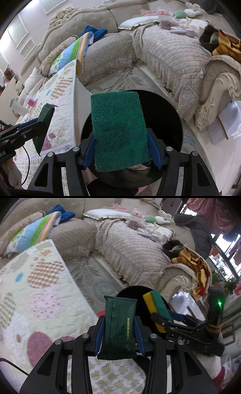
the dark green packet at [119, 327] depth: 0.11 meters
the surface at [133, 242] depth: 0.65 meters
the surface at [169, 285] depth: 0.57 meters
